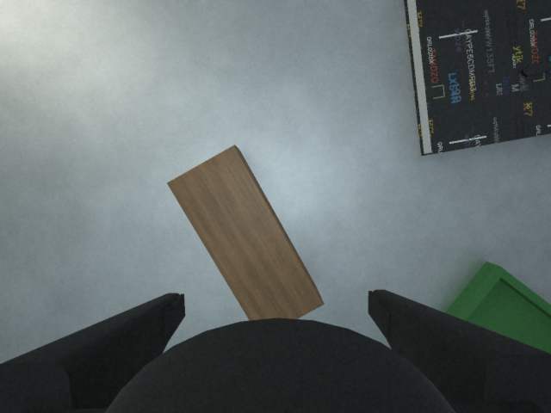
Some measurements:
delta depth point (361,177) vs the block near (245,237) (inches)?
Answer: 1.3 inches
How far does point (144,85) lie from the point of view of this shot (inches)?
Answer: 8.1 inches
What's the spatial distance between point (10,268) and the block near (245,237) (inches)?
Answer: 8.2 inches
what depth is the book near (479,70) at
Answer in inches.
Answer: 7.8 inches
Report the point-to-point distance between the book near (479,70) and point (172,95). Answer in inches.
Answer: 9.5 inches
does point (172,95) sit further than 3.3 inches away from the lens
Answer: yep
